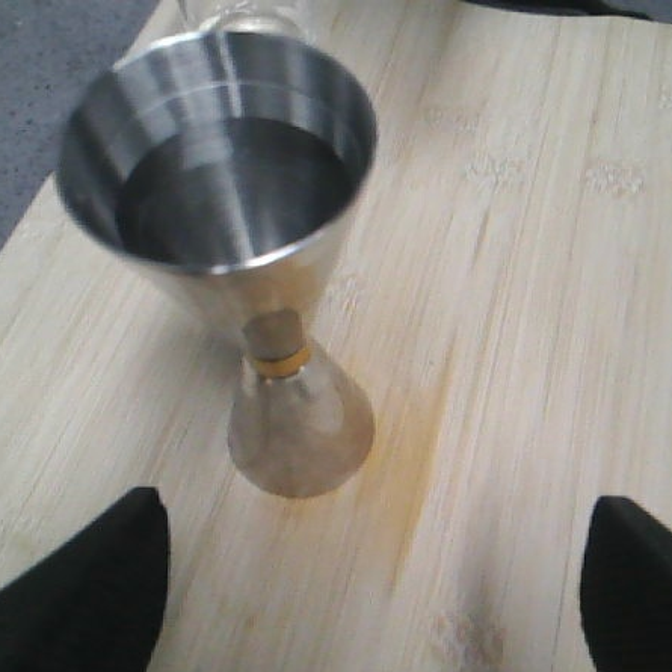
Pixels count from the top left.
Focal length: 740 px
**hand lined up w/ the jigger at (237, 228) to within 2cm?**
no

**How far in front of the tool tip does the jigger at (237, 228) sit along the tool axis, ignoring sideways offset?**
The jigger at (237, 228): 3.0cm.

